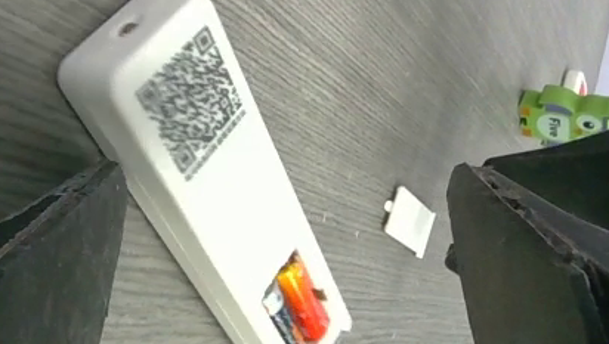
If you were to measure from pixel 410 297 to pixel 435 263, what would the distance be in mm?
35

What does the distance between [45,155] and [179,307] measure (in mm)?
71

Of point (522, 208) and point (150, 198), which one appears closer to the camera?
point (522, 208)

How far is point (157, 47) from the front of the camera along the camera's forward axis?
0.134 meters

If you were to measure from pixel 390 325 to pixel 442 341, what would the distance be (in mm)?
105

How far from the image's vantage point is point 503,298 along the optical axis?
0.117 meters

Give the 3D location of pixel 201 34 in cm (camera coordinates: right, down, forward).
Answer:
(-2.3, -3.2, 14.4)

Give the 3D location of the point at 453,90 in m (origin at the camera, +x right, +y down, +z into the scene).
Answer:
(0.084, -0.046, 0.357)

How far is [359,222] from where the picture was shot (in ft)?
0.947

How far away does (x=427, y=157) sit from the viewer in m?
0.344

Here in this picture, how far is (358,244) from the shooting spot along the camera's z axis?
292mm

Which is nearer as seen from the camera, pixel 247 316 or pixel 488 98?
pixel 247 316

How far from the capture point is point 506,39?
0.424m

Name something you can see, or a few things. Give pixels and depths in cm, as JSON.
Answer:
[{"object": "batteries", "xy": [302, 298], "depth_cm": 21.3}, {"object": "QR label", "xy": [191, 99], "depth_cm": 14.6}]

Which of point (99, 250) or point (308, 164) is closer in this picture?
point (99, 250)

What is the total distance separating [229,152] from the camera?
163 mm

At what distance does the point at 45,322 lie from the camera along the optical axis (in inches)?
4.00

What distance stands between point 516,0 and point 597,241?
0.370 m
